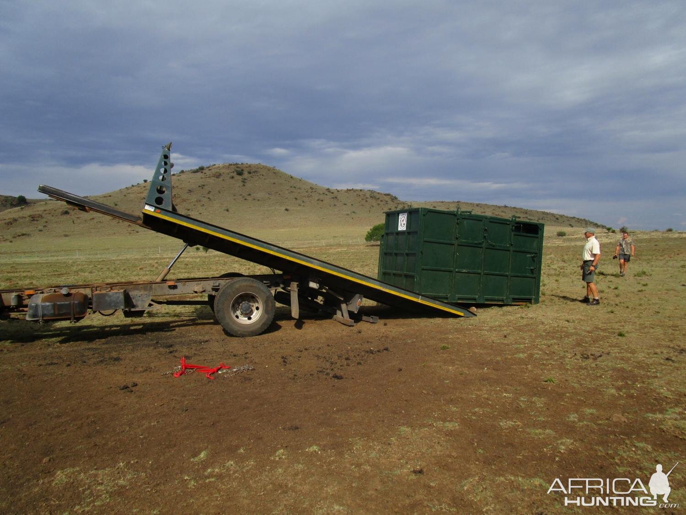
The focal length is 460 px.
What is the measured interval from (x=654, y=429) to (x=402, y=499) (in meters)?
2.56

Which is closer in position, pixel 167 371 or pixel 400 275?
pixel 167 371

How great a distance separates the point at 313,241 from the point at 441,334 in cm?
4008

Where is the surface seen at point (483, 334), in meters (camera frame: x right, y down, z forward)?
(2.43, 1.33, 7.96)

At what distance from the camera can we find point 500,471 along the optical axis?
355 cm

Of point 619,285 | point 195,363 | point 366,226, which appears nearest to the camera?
point 195,363

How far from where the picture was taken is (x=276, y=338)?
8.08 meters

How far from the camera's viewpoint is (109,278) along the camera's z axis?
1831 centimetres

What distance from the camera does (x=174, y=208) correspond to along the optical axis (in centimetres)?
774

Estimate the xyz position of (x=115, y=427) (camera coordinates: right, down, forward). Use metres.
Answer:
(-2.19, 1.64, 4.43)

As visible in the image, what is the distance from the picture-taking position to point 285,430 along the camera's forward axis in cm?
432

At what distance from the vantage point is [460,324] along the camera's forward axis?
8891 millimetres

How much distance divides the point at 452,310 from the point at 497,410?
16.0ft

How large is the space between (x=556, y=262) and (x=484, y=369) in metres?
20.2

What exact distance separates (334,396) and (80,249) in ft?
150

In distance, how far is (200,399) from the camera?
5.14 meters

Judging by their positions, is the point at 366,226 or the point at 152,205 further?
the point at 366,226

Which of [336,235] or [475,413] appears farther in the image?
[336,235]

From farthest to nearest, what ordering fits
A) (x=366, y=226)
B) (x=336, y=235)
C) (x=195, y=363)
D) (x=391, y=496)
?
1. (x=366, y=226)
2. (x=336, y=235)
3. (x=195, y=363)
4. (x=391, y=496)

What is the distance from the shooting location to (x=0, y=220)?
69562 mm

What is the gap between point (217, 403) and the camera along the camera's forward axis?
5.03 m

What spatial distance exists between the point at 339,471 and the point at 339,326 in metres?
5.53

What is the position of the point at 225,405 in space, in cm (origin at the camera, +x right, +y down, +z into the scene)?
(-127, 160, 498)
